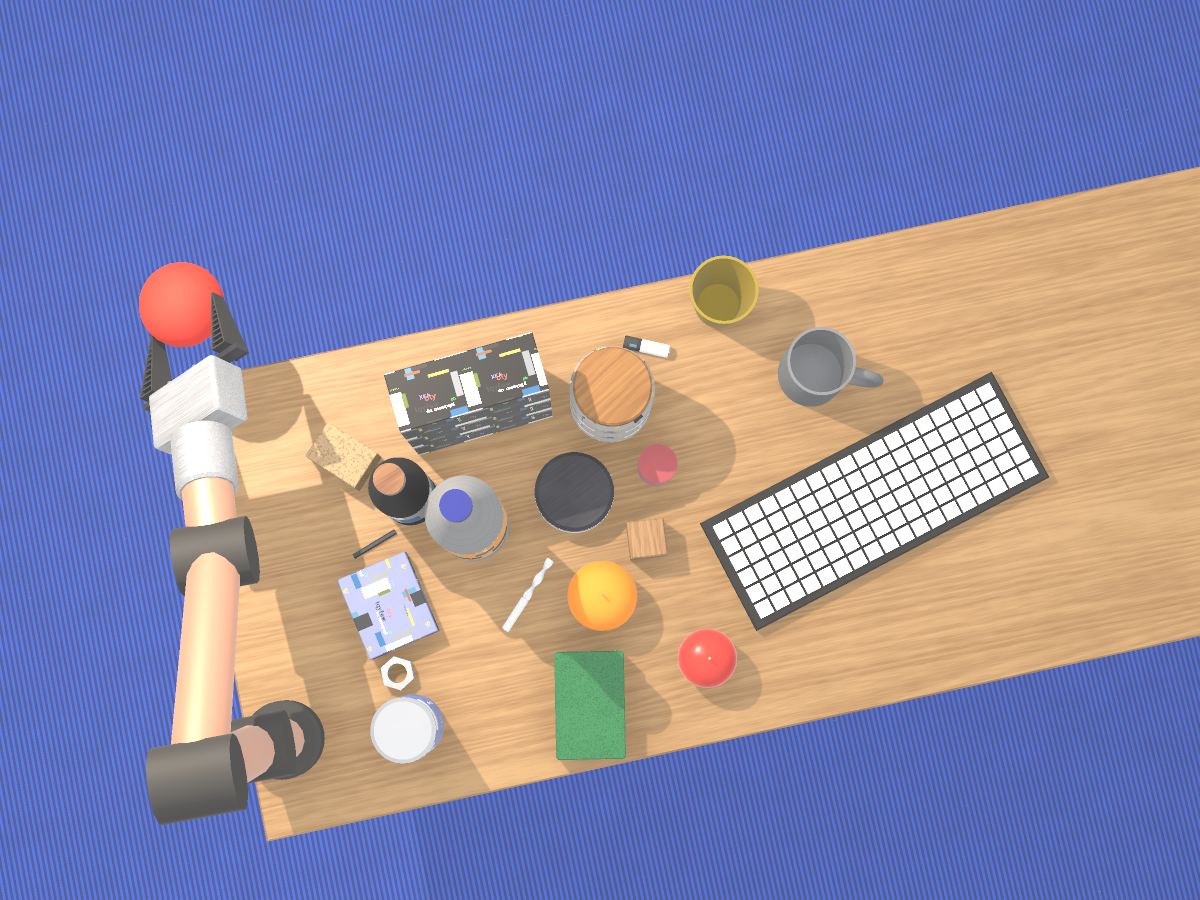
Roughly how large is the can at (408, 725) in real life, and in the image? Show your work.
Physical span ≈ 7.2 cm
Edge pixels: (381, 754), (432, 702)
Span in the image = √((432 - 381)² + (754 - 702)²) = 73 px
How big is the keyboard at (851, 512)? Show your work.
Physical span ≈ 35.8 cm
Edge pixels: (728, 577), (1020, 424)
Span in the image = √((1020 - 728)² + (577 - 424)²) = 330 px
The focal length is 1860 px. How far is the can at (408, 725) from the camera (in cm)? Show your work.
Depth = focal length × physical span / span in the image = 1860 × 7.2 / 73 = 183.5 cm
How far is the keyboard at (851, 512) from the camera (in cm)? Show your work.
Depth = focal length × physical span / span in the image = 1860 × 35.8 / 330 = 201.8 cm
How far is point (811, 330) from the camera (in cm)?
193.9
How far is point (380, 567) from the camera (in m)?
1.974
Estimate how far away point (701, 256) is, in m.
2.978
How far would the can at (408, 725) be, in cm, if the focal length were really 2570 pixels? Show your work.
Depth = focal length × physical span / span in the image = 2570 × 7.2 / 73 = 253.5 cm
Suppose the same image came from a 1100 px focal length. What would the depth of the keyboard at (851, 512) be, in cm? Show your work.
Depth = focal length × physical span / span in the image = 1100 × 35.8 / 330 = 119.3 cm
